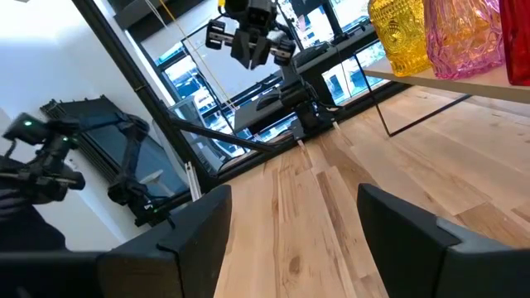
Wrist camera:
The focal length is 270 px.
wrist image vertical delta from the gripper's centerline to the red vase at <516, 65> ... Up: 46 mm
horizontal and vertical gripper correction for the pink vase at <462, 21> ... Right: 150 mm, up: 78 mm
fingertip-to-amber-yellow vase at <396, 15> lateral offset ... Right: 136 mm
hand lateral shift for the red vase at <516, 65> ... Right: 153 mm
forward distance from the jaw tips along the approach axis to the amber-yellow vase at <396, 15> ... 252 mm
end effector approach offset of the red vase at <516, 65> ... 90 mm
